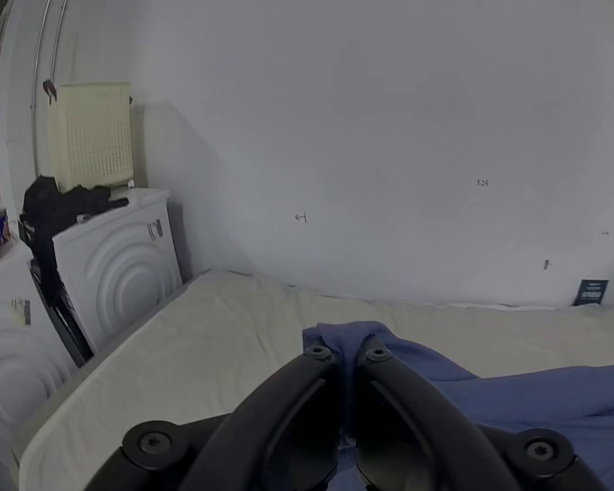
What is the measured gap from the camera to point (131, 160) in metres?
1.090

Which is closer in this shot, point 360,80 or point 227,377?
point 227,377

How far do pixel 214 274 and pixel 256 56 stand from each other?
881 millimetres

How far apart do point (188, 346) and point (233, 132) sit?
2.583ft

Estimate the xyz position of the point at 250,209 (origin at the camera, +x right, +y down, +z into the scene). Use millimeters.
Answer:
(-237, -144, 1107)

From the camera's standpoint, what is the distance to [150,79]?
1053 mm

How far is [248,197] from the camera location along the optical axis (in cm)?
108.8

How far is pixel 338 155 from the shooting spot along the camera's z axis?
894 mm

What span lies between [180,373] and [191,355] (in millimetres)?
71

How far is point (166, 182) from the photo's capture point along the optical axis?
1.231 meters

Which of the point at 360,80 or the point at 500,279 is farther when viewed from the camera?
the point at 500,279

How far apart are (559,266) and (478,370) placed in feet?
1.924

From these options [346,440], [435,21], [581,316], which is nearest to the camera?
[346,440]

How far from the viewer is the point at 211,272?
1131 millimetres

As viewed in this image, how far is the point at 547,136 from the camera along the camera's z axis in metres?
0.604

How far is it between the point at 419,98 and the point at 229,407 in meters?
1.027

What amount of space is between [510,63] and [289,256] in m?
1.102

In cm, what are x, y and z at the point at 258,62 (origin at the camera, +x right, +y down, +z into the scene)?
(-20.7, -67.0, 85.5)

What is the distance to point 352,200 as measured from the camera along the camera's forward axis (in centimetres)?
93.9

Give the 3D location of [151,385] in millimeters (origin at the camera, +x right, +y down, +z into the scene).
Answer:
(-424, 375, 600)

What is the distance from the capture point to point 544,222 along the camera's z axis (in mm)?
714

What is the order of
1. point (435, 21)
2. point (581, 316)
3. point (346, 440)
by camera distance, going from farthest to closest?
point (581, 316)
point (435, 21)
point (346, 440)
